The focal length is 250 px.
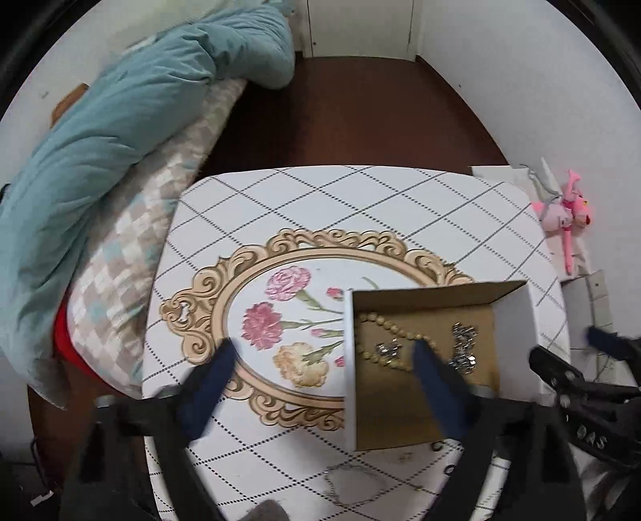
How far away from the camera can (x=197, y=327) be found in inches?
9.66

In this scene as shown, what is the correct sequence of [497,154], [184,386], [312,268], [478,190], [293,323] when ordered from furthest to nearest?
1. [497,154]
2. [478,190]
3. [312,268]
4. [293,323]
5. [184,386]

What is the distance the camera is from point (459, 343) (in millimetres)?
222

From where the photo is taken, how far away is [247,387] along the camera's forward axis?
0.221 m

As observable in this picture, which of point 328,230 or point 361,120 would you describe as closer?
point 328,230

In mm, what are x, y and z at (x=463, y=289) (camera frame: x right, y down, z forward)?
(122, 15, 189)

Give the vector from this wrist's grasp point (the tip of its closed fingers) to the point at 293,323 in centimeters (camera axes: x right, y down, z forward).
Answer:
(-2.9, 1.7, 11.4)

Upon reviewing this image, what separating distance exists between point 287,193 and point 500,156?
1.139 metres

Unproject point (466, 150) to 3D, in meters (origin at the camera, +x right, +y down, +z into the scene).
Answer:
(0.703, -0.594, 0.940)

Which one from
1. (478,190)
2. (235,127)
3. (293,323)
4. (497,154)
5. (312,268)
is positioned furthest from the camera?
(235,127)

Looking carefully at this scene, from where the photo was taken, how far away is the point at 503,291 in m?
0.196

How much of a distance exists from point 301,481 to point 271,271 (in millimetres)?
231

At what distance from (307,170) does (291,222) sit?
0.288 feet

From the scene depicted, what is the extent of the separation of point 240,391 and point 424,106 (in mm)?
1520

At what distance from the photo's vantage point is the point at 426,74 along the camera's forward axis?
1.295 m

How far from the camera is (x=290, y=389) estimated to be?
0.719ft

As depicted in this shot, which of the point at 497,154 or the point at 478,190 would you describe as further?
the point at 497,154

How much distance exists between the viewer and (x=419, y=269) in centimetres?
25.9

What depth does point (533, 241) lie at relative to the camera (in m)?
0.265

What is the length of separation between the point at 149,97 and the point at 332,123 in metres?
0.942

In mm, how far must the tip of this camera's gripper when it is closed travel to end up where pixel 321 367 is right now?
112

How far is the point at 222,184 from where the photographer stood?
32.1cm

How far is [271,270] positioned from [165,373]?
17.8 centimetres

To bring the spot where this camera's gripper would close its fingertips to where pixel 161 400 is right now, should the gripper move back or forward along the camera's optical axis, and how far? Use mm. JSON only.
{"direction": "back", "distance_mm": 67}

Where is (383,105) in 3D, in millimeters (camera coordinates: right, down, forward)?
(332, -906, 1080)

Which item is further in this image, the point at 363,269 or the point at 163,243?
the point at 163,243

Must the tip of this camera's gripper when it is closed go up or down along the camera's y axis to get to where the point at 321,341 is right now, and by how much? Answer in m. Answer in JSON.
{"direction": "down", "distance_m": 0.033}
